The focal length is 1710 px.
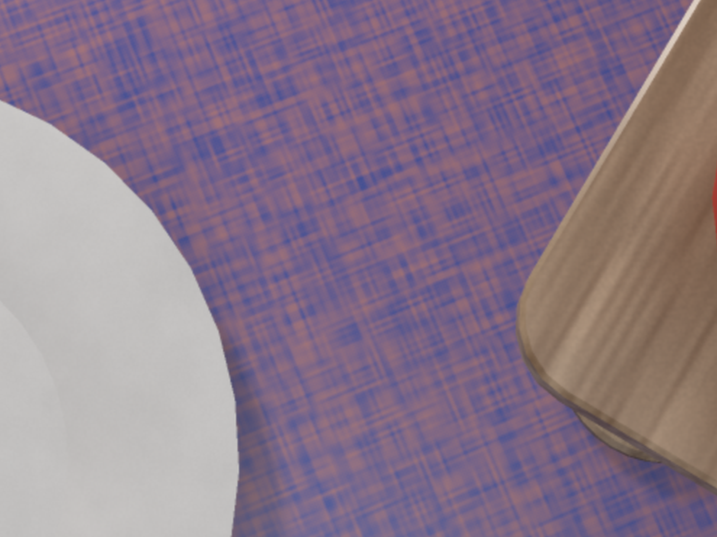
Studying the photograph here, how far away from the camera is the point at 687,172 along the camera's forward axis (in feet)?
0.973

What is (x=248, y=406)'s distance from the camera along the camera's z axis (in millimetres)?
579

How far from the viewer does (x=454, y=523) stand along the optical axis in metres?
0.572

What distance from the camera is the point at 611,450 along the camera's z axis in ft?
1.896

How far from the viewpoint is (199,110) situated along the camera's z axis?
1.969 ft

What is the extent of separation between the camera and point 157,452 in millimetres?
564

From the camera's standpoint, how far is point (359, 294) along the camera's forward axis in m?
0.588

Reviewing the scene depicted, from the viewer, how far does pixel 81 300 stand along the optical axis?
0.575 m

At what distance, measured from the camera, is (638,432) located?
0.287 m
